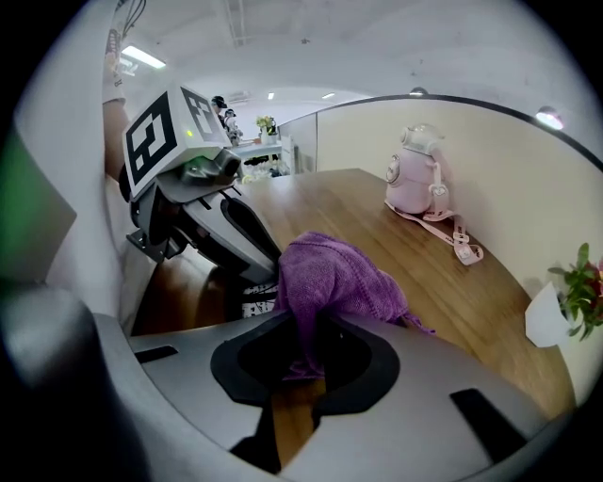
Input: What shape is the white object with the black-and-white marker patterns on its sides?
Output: It is shaped like a cube.
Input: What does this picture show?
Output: A gripper holds a purple cloth over a wooden table, with another gripper carrying a marker cube beside it, and a bottle and a potted plant nearby.
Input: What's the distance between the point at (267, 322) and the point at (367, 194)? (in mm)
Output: 350
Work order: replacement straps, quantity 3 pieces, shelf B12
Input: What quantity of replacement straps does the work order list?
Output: 3 pieces
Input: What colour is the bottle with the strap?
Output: The bottle is pale pink.
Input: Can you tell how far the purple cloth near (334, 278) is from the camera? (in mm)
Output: 102
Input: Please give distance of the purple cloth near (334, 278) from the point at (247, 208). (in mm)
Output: 125
